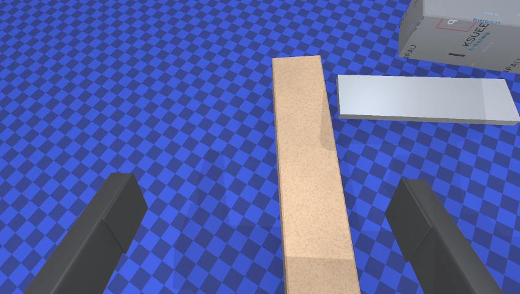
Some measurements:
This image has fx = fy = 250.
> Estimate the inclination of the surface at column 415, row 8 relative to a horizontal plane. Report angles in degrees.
Approximately 90 deg.
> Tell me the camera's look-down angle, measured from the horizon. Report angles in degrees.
Approximately 65 deg.
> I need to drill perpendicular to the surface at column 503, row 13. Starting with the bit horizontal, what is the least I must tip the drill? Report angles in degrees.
Approximately 90 deg.
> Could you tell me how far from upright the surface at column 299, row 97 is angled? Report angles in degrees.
Approximately 90 deg.
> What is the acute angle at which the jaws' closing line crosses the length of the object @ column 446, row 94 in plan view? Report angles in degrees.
Approximately 3 deg.
